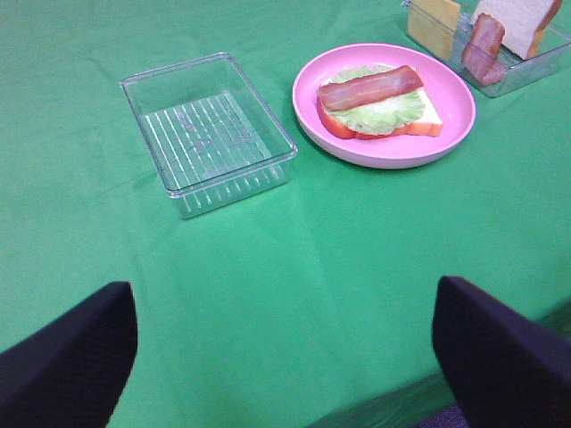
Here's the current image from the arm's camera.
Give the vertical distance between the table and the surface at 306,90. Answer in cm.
Its height is 1.6 centimetres.

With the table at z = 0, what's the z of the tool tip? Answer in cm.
The drop is 24.5 centimetres.

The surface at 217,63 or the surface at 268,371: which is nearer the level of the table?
It's the surface at 268,371.

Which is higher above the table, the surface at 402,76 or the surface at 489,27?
The surface at 489,27 is higher.

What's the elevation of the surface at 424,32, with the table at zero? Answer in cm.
It's 2.3 centimetres up.

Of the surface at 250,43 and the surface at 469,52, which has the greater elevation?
It's the surface at 469,52.

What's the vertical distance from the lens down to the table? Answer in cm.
The camera is at 35.8 centimetres.

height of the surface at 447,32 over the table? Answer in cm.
Its height is 4.3 centimetres.

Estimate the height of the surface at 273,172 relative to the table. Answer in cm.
It's 2.7 centimetres up.

